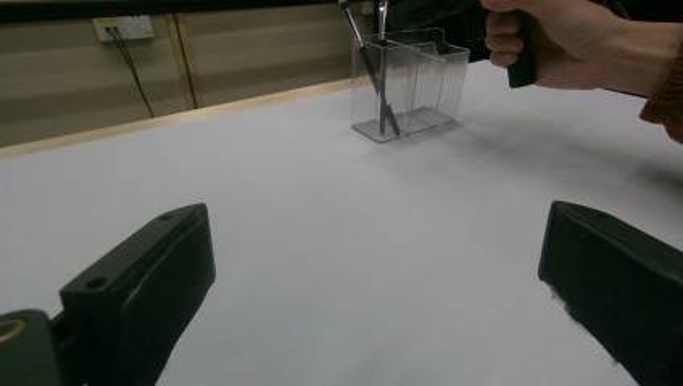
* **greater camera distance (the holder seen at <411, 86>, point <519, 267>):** holder seen at <411, 86>
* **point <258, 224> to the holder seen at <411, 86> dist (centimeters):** 21.4
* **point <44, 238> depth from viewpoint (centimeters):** 25.2
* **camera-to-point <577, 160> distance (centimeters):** 36.1
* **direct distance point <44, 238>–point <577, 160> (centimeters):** 47.9
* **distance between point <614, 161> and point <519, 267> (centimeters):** 22.0
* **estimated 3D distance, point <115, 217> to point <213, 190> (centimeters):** 7.7
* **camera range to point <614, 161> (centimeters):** 36.0
